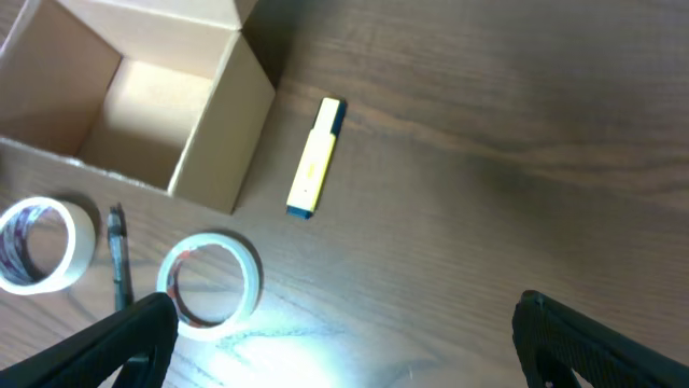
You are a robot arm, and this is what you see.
distance, fingertips to the tape roll at pixel column 19, row 283: 40 cm.
